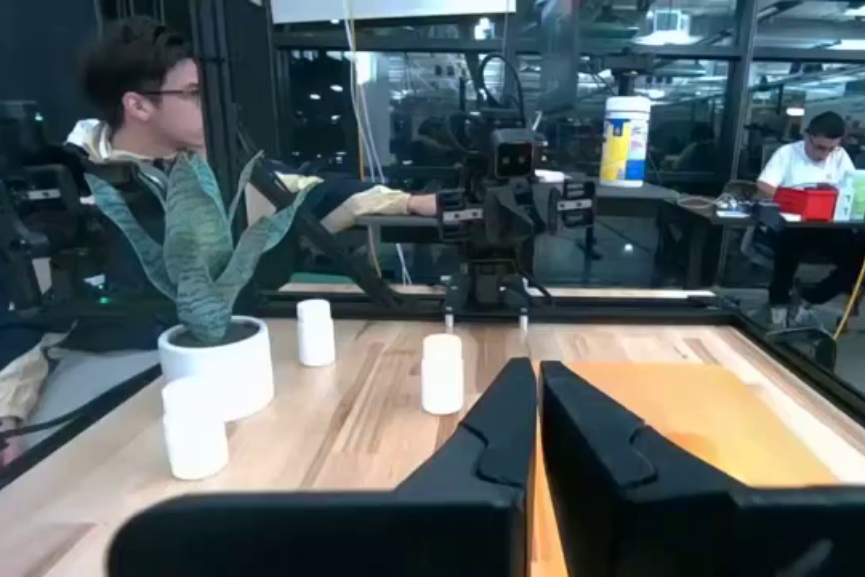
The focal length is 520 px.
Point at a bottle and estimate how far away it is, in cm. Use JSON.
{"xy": [314, 310], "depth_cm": 59.6}
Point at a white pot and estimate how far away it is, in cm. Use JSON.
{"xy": [233, 366], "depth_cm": 47.7}
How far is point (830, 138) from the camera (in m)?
2.327
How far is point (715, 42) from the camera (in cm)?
323.8
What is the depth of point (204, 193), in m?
0.430
